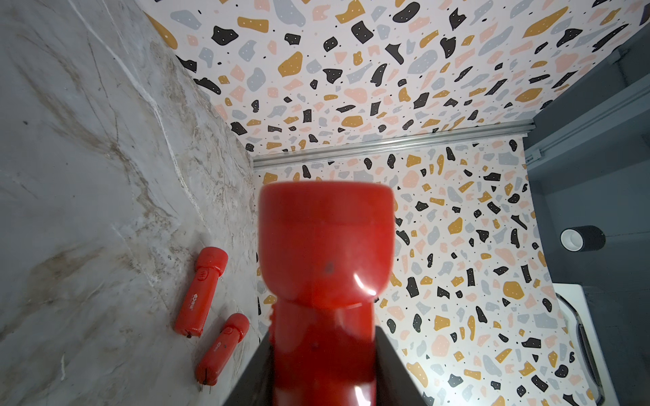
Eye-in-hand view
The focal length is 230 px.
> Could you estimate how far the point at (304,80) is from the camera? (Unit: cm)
Approximately 50.2 centimeters.
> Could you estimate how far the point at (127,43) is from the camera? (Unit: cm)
Approximately 27.8 centimeters.
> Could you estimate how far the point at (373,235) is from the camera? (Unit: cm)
Approximately 6.6 centimeters.
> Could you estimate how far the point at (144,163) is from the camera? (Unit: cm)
Approximately 28.6 centimeters.
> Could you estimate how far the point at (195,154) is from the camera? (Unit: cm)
Approximately 40.4 centimeters.
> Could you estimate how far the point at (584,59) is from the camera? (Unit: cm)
Approximately 55.1 centimeters.
